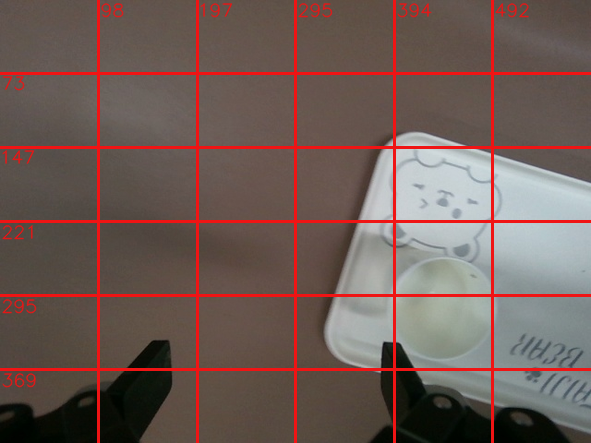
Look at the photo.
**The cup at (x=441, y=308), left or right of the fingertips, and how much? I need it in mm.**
right: 145mm

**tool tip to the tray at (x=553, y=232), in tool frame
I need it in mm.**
right: 245mm; up: 42mm; forward: 168mm

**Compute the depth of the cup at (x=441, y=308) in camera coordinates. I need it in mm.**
335mm

